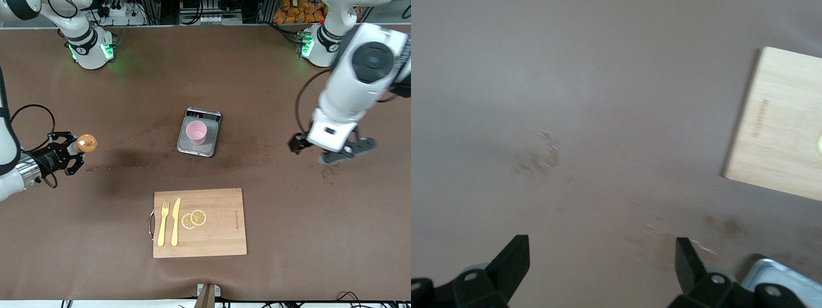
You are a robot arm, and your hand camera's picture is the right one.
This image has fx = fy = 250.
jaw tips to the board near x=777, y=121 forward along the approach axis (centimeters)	28.9
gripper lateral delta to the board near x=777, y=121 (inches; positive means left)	-11.6
